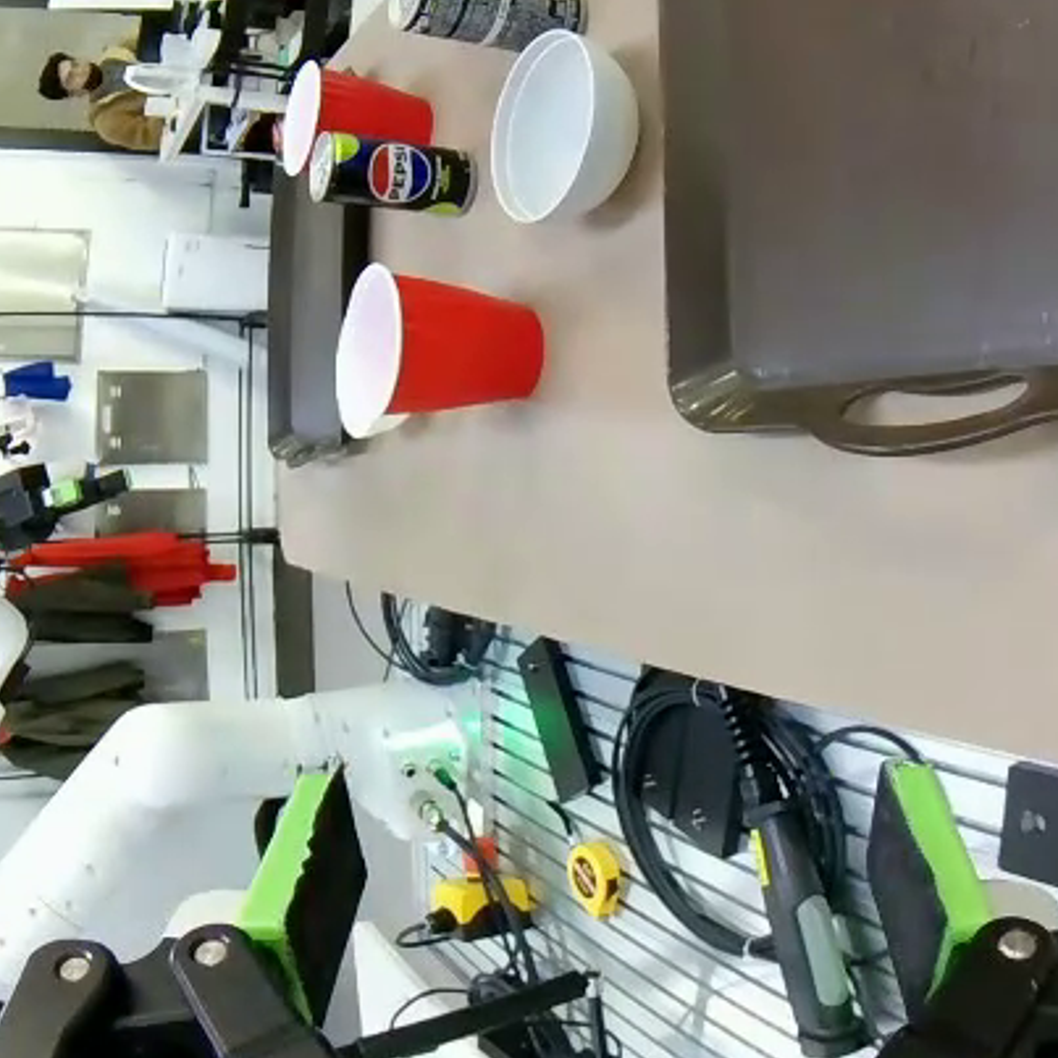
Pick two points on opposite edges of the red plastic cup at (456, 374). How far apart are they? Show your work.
Physical size ~ 12.8 cm
Edges: (340, 344), (528, 394)
Size in the image = sqrt((528 - 340)**2 + (394 - 344)**2) = 195 px
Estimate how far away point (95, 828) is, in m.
0.836
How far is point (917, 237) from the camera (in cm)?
35.0
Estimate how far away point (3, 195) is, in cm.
316.6
